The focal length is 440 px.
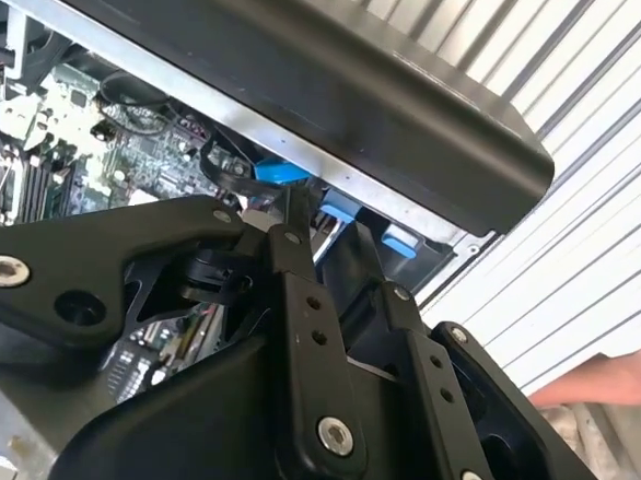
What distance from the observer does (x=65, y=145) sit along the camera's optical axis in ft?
1.144

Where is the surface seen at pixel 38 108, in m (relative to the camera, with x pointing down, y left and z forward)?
(-0.104, 0.222, 0.332)

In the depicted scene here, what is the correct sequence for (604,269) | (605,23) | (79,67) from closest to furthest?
(605,23), (79,67), (604,269)

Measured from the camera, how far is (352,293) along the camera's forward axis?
0.427 feet

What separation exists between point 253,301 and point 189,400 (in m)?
0.042

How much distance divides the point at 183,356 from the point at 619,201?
1.340 ft

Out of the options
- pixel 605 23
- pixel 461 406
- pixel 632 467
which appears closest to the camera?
pixel 461 406

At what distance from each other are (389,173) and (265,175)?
0.054m

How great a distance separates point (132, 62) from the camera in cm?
15.3

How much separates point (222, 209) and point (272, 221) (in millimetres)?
18

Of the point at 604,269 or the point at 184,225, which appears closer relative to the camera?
the point at 184,225

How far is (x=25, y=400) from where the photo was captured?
62 mm

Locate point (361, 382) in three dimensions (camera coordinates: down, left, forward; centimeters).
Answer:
(2.9, -0.8, 8.9)

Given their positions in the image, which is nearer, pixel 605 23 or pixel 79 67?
pixel 605 23

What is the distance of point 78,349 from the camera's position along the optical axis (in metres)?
0.062

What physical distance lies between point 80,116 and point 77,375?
326 mm

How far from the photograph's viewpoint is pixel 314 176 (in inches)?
7.15

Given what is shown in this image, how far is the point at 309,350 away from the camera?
0.079m

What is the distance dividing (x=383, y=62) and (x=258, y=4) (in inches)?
1.84

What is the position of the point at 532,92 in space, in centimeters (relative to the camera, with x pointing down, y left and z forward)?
(-10.0, -14.4, 29.6)

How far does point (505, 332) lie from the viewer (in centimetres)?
42.6

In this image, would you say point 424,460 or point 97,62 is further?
point 97,62

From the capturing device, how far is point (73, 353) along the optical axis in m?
0.063
